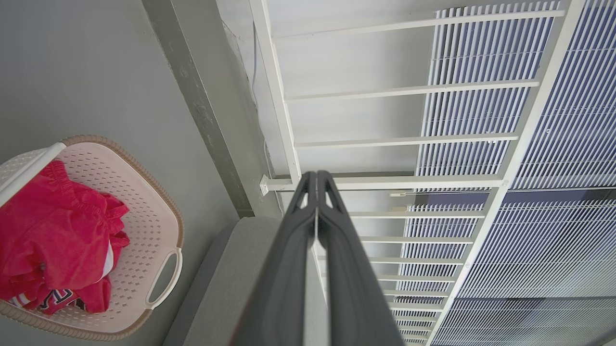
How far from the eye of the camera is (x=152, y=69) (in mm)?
587

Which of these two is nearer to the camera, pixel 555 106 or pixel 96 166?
pixel 96 166

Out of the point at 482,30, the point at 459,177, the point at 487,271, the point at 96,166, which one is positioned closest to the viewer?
the point at 96,166

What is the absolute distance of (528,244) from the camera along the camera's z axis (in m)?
1.134

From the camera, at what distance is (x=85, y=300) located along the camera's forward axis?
0.360 m

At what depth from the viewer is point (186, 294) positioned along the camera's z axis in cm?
65.0

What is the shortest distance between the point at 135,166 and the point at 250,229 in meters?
0.415

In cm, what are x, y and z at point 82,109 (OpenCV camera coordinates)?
(-42.1, -10.4, 42.4)

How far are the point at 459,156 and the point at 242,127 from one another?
0.845 metres

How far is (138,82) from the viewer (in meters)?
0.547

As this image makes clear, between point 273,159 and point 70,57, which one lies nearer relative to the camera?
point 70,57

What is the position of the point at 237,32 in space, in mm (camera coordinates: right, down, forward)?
(-256, -490, 860)

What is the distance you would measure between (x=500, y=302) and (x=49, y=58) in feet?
7.249

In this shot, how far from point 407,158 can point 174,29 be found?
37.25 inches

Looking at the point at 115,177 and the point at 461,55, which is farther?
the point at 461,55

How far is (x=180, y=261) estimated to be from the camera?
0.453 metres

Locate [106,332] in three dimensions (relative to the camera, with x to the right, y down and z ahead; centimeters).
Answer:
(-29.1, 24.4, 32.2)

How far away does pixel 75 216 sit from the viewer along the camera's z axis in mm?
339

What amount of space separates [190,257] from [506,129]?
1120 mm

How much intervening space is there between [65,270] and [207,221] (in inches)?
19.05

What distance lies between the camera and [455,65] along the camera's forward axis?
0.712m

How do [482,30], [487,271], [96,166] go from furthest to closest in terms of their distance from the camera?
[487,271], [482,30], [96,166]

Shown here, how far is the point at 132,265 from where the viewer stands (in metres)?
0.444
